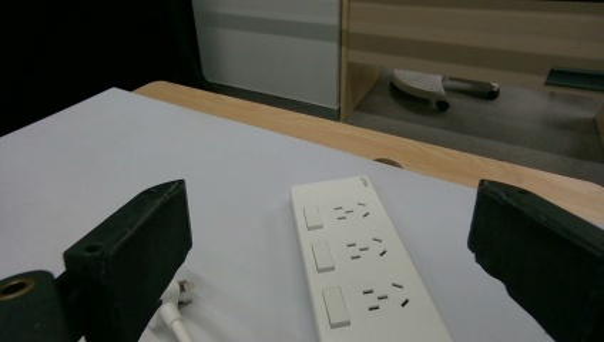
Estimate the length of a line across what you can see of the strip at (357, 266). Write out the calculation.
Actual size ≈ 8.4 cm
Opposite edges: (306, 277), (408, 256)
Apparent size = √((408 − 306)² + (277 − 256)²) = 104 px
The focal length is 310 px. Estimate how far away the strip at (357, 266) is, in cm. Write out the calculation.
Depth = focal length × actual size / apparent size = 310 × 8.4 / 104 = 25.0 cm
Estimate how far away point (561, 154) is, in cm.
137.1
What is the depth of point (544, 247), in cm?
6.9
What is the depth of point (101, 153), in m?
0.437
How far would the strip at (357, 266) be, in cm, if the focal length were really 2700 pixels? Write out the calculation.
Depth = focal length × actual size / apparent size = 2700 × 8.4 / 104 = 218.1 cm
